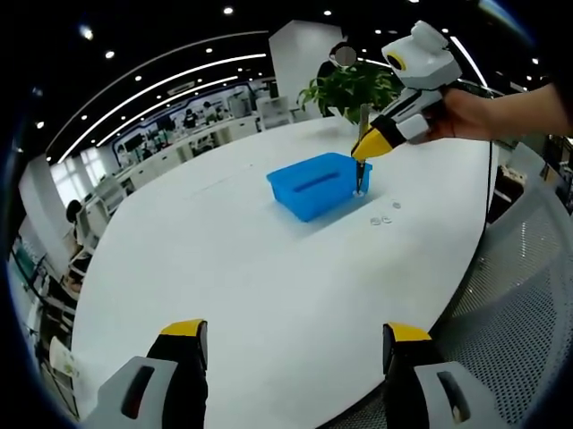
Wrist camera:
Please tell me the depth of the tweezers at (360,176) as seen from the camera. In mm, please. 225 mm.
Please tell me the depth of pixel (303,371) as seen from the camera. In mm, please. 141 mm.
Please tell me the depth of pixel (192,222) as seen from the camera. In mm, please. 363 mm.
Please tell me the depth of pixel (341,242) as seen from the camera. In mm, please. 258 mm.
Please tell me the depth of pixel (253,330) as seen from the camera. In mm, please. 181 mm.
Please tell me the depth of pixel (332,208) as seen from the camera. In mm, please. 317 mm.
